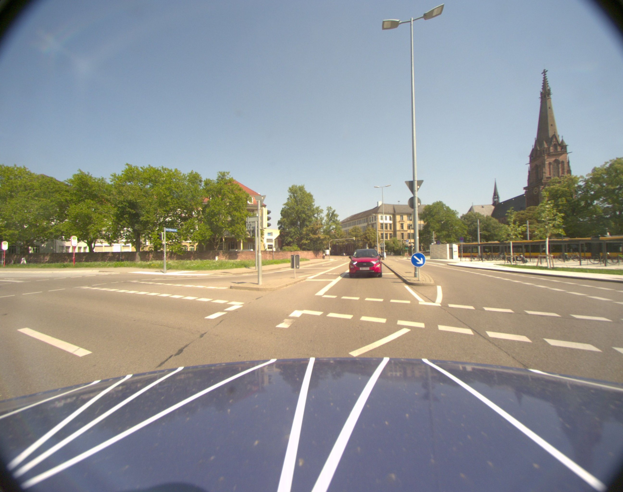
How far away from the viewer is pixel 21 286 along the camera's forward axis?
37.4 ft

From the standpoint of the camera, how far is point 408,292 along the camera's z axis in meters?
7.63

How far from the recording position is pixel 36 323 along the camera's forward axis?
536cm

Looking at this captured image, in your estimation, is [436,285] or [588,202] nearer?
[436,285]

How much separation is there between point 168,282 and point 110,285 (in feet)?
8.15

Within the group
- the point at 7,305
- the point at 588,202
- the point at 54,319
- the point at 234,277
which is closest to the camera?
the point at 54,319

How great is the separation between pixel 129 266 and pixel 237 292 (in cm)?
1980

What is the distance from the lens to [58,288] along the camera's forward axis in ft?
34.9

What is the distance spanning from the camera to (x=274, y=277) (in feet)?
49.5

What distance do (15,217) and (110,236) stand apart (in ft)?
38.5

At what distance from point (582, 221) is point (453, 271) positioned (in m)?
60.8

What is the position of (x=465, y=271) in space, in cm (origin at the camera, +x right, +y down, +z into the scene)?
(1001, 154, 1437)

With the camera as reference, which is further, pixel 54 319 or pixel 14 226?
pixel 14 226

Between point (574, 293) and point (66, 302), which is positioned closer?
point (574, 293)

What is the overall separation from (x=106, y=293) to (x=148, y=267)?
43.1 ft

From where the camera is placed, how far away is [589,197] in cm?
4829

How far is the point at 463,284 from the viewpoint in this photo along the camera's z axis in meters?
9.07

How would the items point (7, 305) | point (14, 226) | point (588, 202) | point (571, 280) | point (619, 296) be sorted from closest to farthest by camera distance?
point (619, 296)
point (7, 305)
point (571, 280)
point (14, 226)
point (588, 202)

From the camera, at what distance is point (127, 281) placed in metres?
12.9

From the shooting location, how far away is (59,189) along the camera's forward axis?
120 ft

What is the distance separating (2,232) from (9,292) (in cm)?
4818

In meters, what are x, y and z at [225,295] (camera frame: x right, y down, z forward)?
(-3.22, 1.73, 8.05)

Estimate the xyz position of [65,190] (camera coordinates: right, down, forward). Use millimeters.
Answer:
(-43206, -10102, 38266)
